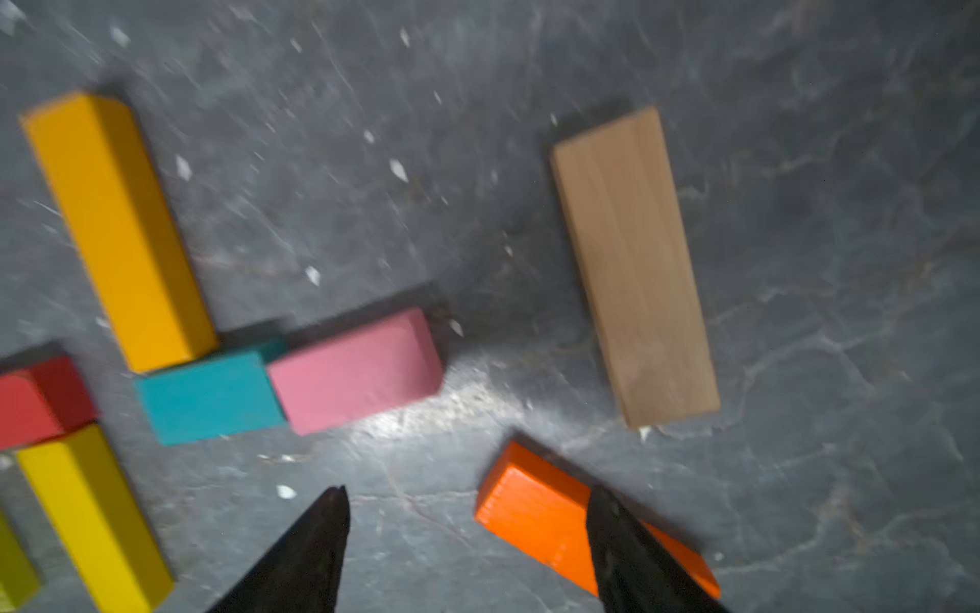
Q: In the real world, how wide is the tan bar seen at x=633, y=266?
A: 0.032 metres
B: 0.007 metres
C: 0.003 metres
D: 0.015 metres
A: A
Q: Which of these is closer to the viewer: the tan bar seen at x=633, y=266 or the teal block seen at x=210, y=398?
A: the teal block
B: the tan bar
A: B
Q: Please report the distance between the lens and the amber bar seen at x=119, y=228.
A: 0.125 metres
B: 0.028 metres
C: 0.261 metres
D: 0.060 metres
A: A
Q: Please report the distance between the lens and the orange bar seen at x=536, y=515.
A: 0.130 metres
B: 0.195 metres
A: A
